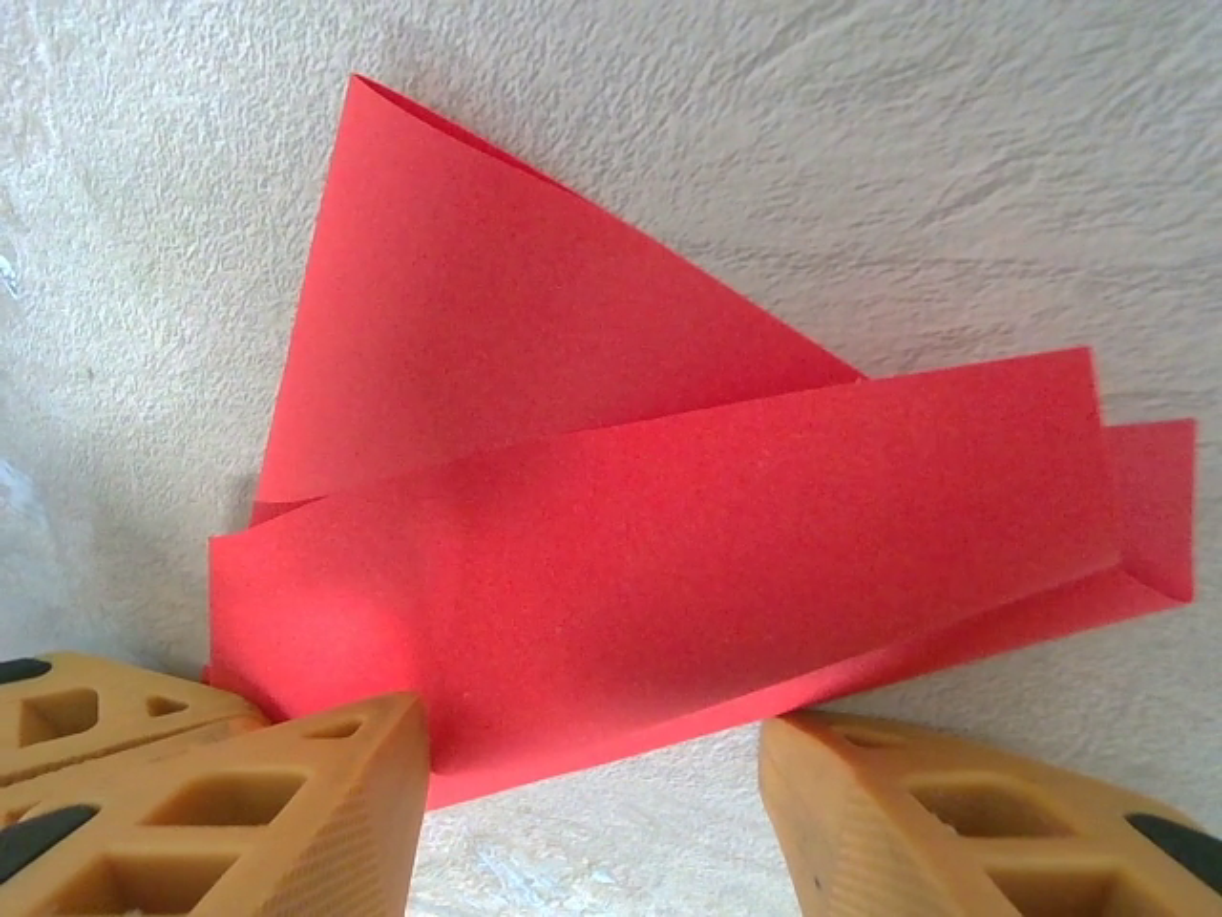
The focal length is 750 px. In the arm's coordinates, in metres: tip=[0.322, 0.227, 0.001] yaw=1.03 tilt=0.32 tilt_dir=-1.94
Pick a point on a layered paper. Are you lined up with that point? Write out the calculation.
Layered paper: at (631, 553)
Going straight down, the gripper lands at: (611, 725)
Error right in the picture ≈ 0.004 m
Error up in the picture ≈ 0.029 m
Picture right, in the arm's axes = (cos(yaw), sin(yaw)) = (cos(1.03), sin(1.03)) = (0.515, 0.857)
Picture up, in the arm's axes = (-sin(yaw), cos(yaw)) = (-0.857, 0.515)
Move = error right · picture right + error up · picture up = 0.004 · (0.515, 0.857) + 0.029 · (-0.857, 0.515) = (-0.023, 0.018) m
Goal = tip + move = (0.322, 0.227) + (-0.023, 0.018) = (0.299, 0.245) m
Length of the move = √((-0.023)² + 0.018²) = 0.029 m
Lined up (within 0.02 m)? 0.029 ≥ 0.02, so no
